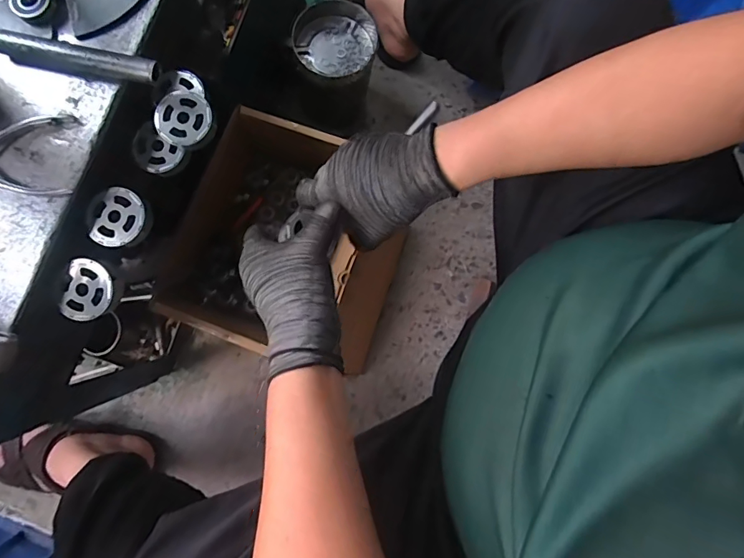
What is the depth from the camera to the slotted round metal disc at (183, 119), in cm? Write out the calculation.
Opposite edges: (152, 119), (213, 119)
Actual size parallel to the image plane ≈ 5.7 cm
Size in the image = 213 - 152 = 61 px
Focal length ≈ 460 px
Depth = focal length · actual size / size in the image = 460 · 5.7 / 61 = 43.0 cm
